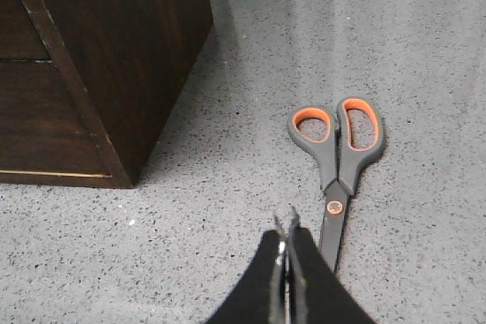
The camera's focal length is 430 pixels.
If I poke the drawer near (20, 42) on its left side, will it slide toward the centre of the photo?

yes

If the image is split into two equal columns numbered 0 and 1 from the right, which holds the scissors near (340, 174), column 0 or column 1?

column 0

